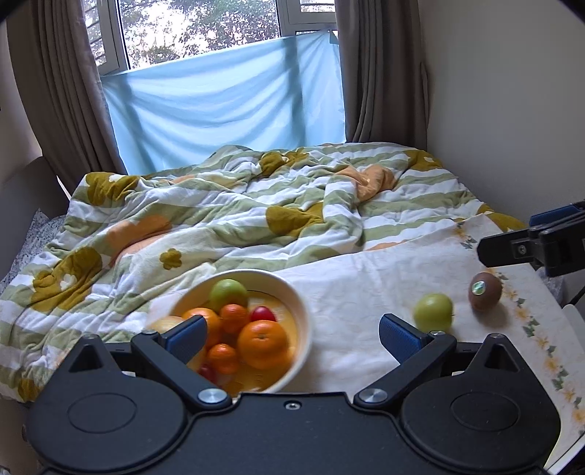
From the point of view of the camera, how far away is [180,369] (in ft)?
0.235

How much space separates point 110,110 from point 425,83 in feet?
5.453

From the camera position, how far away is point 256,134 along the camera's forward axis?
1387 mm

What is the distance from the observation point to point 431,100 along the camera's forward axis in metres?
1.081

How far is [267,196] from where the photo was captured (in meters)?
0.959

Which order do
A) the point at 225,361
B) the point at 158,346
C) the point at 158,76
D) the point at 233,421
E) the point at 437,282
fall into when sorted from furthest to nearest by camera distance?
the point at 158,76 → the point at 437,282 → the point at 225,361 → the point at 158,346 → the point at 233,421

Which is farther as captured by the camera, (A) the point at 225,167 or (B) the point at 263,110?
(B) the point at 263,110

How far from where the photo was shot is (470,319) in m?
0.306

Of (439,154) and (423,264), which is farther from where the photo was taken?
(439,154)

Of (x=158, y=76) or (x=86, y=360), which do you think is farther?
(x=158, y=76)

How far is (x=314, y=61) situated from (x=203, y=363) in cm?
146.6

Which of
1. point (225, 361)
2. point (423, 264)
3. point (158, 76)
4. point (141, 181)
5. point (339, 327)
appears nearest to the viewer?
point (225, 361)

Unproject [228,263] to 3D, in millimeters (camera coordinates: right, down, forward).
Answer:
(-169, 22, 709)

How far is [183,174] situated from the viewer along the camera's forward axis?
3.824 ft

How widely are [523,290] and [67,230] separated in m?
1.306

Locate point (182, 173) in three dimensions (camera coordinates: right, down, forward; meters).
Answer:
(-0.514, -0.384, 1.165)

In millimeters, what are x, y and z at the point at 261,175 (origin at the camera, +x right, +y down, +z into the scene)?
(-129, -327, 1080)

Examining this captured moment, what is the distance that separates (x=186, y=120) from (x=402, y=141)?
1.188 meters

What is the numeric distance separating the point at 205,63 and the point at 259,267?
113.7cm

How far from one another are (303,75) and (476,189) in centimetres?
102.8

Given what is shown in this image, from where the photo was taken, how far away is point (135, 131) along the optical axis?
1219 mm

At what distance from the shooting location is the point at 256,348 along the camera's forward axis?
0.887 feet

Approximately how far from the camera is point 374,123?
1.276 metres
